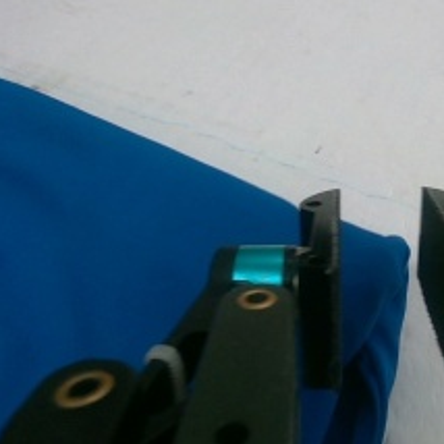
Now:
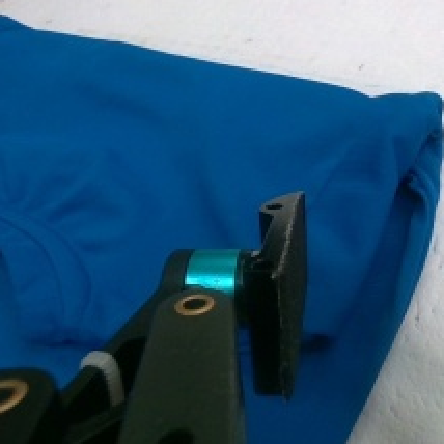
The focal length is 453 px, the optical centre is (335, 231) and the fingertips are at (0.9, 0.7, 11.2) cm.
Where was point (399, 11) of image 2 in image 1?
[371, 72]
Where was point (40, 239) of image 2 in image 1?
out of view
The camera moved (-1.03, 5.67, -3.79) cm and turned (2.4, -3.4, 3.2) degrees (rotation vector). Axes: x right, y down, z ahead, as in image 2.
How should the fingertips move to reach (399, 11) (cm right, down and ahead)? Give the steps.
Same point in image 1: (371, 72)
Lens distortion: small
Corrected for the turn = (371, 72) rotated by (-2.4, 3.4, -3.2) degrees = (389, 90)
Shift in y = 90 − 11 = 79 px
Pixels from centre = 90 − 231 = -141 px
Depth = (focal length × move down − pixels from centre × move ahead) ÷ shift = (453 × 5.67 − (-141) × (-3.79)) ÷ 79 = (2568.51 − 534.39) ÷ 79 = 2034.12 ÷ 79 = 25.7 cm
Right of the camera = (x − centre x) × depth ÷ focal length = (399 − 335) × 25.7 ÷ 453 = 3.6 cm
Down from the camera = (y − centre y) × depth ÷ focal length = (11 − 231) × 25.7 ÷ 453 = -12.5 cm
Offset = (right, down, depth) − fingertips = (3.6, -12.5, 25.7) − (0.9, 0.7, 11.2) = (2.7, -13.2, 14.5) cm
Between the fingers? no
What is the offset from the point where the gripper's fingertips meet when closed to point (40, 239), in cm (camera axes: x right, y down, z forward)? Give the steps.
Same point in image 1: out of view, so can't triangulate
Depth by eye ≈ 16.1 cm
Right of the camera = (x − centre x) × depth ÷ focal length = (40 − 335) × 16.1 ÷ 453 = -10.5 cm
Down from the camera = (y − centre y) × depth ÷ focal length = (239 − 231) × 16.1 ÷ 453 = 0.3 cm
Offset = (right, down, depth) − fingertips = (-10.5, 0.3, 16.1) − (0.9, 0.7, 11.2) = (-11.4, -0.4, 4.9) cm
Between the fingers? no
